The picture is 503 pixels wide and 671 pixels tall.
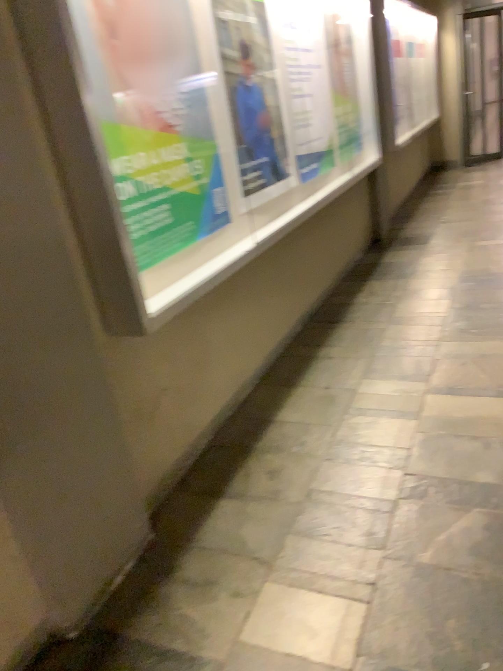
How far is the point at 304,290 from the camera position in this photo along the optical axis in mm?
3713

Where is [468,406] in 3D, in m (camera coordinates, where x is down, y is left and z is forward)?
(0.35, -0.98, 2.48)

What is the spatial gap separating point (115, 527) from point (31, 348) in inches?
27.4

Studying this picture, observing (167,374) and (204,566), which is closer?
(204,566)

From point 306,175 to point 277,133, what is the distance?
53 centimetres

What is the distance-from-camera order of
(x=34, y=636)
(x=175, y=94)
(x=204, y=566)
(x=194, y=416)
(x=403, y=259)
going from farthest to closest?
(x=403, y=259) > (x=194, y=416) > (x=175, y=94) > (x=204, y=566) > (x=34, y=636)

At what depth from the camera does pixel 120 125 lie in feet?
6.24

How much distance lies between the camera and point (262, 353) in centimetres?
310

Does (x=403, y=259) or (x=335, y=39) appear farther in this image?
(x=403, y=259)

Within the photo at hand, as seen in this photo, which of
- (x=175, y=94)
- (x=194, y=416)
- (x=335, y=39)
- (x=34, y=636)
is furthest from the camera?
(x=335, y=39)

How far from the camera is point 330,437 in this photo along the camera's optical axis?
8.03 ft

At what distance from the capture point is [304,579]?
174 centimetres

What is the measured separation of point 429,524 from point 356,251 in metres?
3.26

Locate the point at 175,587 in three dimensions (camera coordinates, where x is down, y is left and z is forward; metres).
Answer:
(0.84, 0.24, 1.79)

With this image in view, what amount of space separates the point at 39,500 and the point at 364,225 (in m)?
4.04

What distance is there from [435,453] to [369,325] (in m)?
1.42

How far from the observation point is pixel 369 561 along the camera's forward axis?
1.76 metres

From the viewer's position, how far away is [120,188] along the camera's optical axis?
1.83m

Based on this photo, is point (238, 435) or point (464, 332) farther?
point (464, 332)

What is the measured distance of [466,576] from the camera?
1.64 m

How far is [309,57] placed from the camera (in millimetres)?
3613

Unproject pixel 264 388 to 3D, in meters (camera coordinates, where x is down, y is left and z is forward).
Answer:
(0.32, -0.08, 2.95)

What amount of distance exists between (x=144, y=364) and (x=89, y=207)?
0.63 m
